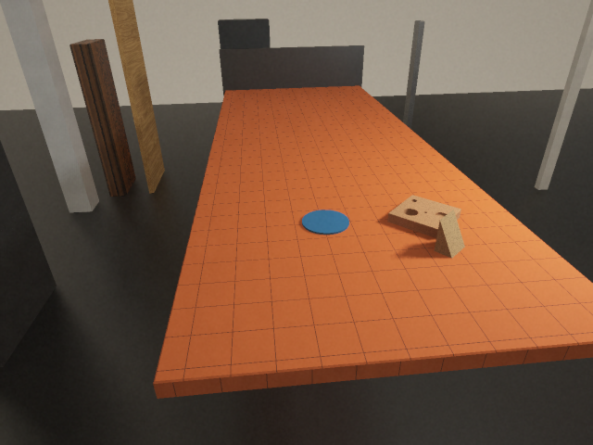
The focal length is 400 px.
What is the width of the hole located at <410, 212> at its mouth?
29 millimetres

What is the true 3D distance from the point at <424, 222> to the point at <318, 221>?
199 millimetres

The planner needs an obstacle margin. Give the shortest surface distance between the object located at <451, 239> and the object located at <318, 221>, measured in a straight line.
163 millimetres

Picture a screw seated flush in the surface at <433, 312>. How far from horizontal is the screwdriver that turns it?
90°

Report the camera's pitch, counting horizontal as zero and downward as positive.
30°

